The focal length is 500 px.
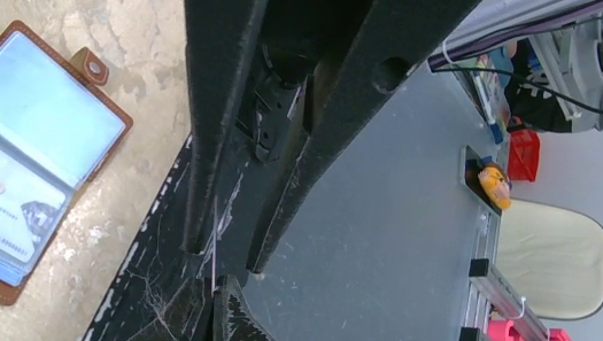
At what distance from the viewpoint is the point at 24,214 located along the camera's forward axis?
295mm

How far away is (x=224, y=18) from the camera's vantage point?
0.347 ft

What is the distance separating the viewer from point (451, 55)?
2.360 feet

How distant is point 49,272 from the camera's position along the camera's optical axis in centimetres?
31.1

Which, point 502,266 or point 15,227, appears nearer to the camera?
point 15,227

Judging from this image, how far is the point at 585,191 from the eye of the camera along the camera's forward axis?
276.1 centimetres

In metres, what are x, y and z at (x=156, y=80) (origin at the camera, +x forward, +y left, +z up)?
(0.407, 0.122, 0.075)

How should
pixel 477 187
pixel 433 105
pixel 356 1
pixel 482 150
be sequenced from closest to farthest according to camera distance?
1. pixel 356 1
2. pixel 433 105
3. pixel 477 187
4. pixel 482 150

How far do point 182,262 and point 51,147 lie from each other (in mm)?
137

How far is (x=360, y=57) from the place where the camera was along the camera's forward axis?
0.117 m

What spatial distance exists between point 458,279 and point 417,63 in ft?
2.265

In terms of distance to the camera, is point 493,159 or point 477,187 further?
point 493,159

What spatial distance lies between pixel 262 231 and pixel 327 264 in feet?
1.259

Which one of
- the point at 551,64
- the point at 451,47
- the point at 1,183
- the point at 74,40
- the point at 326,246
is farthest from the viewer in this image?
the point at 551,64

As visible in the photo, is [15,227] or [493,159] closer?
[15,227]

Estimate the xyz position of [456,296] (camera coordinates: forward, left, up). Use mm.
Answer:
(738, -223, -185)

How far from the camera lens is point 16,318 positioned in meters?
0.289

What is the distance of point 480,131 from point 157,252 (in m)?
0.687

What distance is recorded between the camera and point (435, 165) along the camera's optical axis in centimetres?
75.3

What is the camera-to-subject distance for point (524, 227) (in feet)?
5.312

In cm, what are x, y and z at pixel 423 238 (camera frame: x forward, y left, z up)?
(69.1, -16.3, -9.3)

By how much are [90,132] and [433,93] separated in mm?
576
